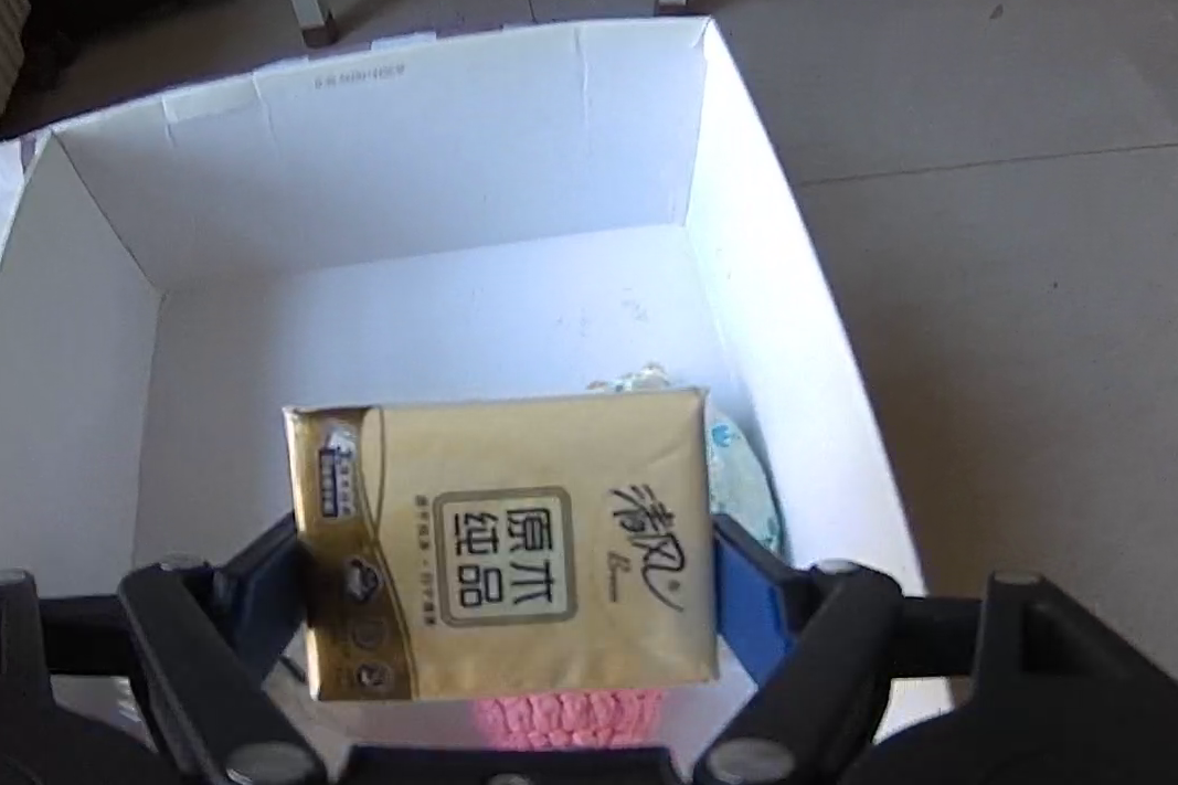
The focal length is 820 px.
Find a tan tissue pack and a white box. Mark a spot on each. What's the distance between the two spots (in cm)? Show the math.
Tan tissue pack: at (489, 549), depth ≈ 11.8 cm
White box: at (569, 204), depth ≈ 35.5 cm
Gap in the image plane ≈ 9.0 cm
Depth gap = 35.5 - 11.8 = 23.7 cm
Distance = √(gap in the image plane² + depth gap²) = √(9.0² + 23.7²) = 25.4 cm
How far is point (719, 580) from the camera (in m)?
0.119
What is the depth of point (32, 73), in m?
0.738
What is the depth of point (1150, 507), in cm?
42.9
